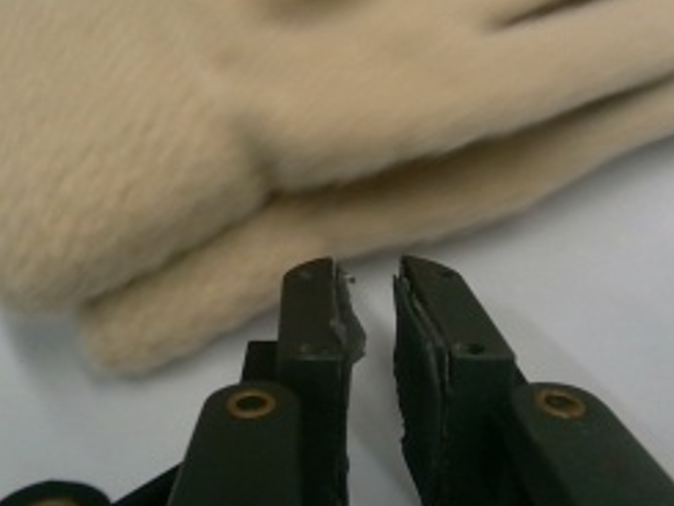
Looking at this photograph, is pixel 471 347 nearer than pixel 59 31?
Yes

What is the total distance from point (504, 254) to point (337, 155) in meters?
0.044

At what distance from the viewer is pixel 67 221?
0.294 ft

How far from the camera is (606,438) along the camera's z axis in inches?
2.53

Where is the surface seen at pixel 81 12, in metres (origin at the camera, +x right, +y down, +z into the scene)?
(-0.051, -0.048, 0.119)

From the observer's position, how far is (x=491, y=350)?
0.074m

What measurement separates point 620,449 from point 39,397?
0.369ft

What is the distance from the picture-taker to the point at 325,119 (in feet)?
0.311

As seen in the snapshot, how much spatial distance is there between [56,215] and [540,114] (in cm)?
8.0

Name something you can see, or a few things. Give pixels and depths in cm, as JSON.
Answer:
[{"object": "glove", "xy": [257, 122], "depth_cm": 9.5}]

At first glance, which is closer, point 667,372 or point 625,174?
point 667,372

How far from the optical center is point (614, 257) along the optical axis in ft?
0.431

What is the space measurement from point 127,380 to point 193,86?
0.061m

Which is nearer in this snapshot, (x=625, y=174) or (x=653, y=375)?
(x=653, y=375)

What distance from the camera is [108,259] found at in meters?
0.093

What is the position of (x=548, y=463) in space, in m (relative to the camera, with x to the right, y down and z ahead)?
(0.021, 0.021, 0.060)

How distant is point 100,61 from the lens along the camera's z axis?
106 mm

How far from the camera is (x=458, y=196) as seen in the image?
0.363 ft
